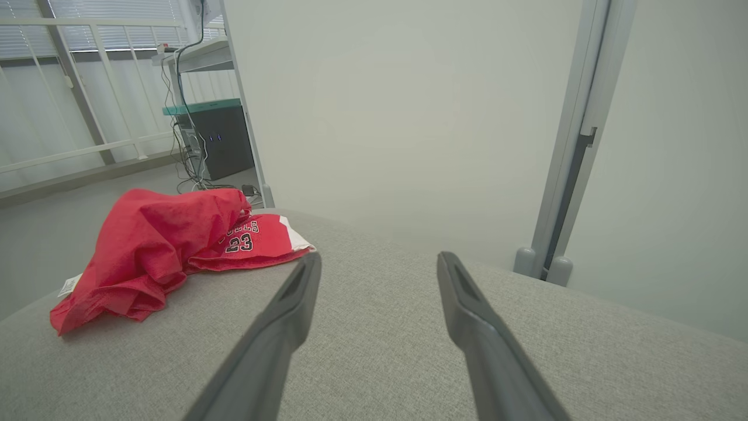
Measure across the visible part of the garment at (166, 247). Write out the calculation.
True span ≈ 12.3 cm
Edge pixels: (143, 189), (181, 284)
Apparent span = √((181 − 143)² + (284 − 189)²) = 102 px
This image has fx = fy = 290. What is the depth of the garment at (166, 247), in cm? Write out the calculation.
Distance from the camera = focal length × true span ÷ apparent span = 290 × 12.3 ÷ 102 = 35.0 cm
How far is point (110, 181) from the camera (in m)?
2.58
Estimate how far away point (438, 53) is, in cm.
59.3
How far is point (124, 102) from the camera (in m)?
2.47
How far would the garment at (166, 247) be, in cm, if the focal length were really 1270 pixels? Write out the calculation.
Distance from the camera = focal length × true span ÷ apparent span = 1270 × 12.3 ÷ 102 = 153.1 cm
